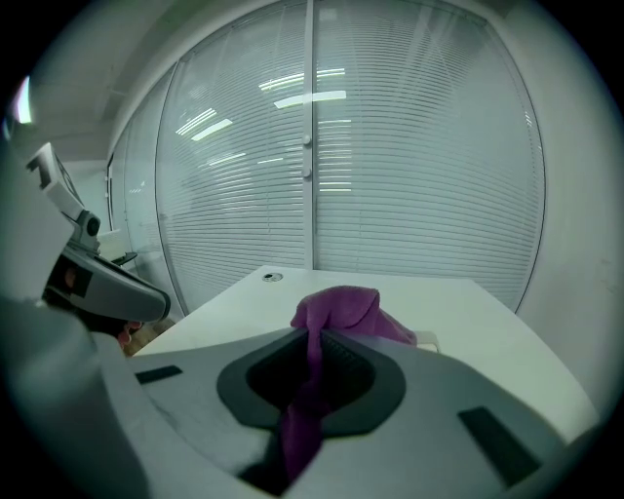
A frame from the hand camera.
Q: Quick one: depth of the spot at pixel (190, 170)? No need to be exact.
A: 57 centimetres
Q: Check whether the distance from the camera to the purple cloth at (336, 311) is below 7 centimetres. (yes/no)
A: no
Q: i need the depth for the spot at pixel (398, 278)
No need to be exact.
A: 46 centimetres
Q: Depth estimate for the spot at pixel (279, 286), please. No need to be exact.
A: 41 centimetres
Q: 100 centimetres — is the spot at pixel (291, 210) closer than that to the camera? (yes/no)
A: yes
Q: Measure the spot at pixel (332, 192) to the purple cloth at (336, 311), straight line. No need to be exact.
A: 44 centimetres
